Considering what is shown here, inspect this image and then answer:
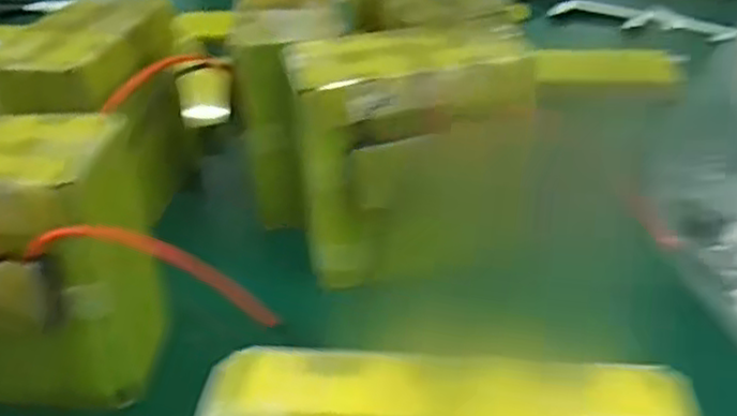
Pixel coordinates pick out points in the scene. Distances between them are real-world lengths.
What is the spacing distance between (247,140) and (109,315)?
0.17 metres

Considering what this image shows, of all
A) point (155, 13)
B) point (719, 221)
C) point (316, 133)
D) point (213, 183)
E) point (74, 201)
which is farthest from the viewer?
point (213, 183)

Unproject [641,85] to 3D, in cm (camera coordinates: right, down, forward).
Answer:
(18.4, -8.3, 52.1)

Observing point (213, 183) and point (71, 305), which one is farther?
point (213, 183)

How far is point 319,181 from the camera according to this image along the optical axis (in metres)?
0.47

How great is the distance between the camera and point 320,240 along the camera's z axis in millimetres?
486

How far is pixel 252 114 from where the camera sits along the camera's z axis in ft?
1.70

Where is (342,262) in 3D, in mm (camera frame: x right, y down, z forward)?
(-17, 34, 491)

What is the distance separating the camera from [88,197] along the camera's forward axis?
374 millimetres

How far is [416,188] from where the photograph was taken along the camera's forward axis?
467 millimetres

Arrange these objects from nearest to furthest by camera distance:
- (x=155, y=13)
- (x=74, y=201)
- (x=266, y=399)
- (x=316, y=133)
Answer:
1. (x=266, y=399)
2. (x=74, y=201)
3. (x=316, y=133)
4. (x=155, y=13)

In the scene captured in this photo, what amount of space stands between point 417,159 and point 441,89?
0.04m

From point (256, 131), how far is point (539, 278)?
21.2cm

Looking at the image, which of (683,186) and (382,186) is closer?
(382,186)

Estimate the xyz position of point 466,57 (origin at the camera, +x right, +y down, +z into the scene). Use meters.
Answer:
(0.058, -0.088, 0.454)

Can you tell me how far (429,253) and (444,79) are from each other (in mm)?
111

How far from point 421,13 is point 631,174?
0.18 m

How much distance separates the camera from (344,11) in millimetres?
537

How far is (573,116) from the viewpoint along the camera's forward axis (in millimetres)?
528

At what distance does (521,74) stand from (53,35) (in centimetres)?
30.8

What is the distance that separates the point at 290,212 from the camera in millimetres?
511

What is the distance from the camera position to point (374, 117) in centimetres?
44.4

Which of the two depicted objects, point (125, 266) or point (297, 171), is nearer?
point (125, 266)
